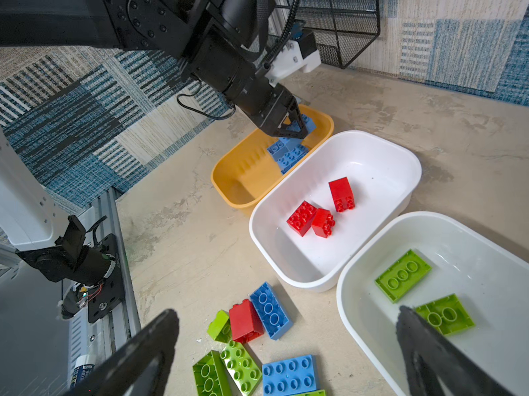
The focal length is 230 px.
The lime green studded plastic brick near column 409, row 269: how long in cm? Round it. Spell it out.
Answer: six centimetres
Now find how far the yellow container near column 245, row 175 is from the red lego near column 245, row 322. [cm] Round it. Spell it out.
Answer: twenty-nine centimetres
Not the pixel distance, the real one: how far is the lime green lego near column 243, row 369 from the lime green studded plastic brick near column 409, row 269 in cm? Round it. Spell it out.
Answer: twenty-four centimetres
